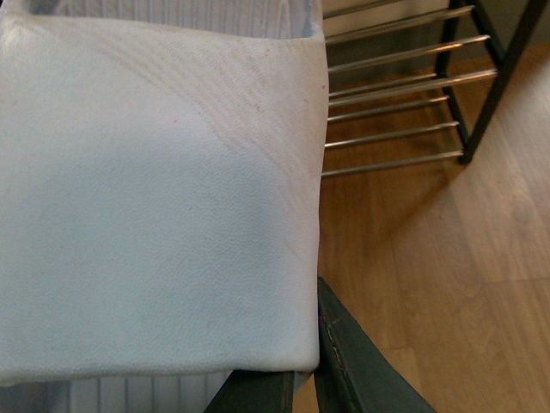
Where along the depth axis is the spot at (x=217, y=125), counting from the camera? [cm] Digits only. 7.1
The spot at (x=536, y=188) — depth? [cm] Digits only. 52.4
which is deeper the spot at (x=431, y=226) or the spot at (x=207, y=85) spot at (x=431, y=226)
